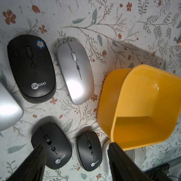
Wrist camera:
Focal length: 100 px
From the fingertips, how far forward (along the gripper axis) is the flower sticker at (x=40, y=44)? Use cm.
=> Around 9.9 cm
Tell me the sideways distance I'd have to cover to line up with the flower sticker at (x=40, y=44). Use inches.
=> Left 2.0 in
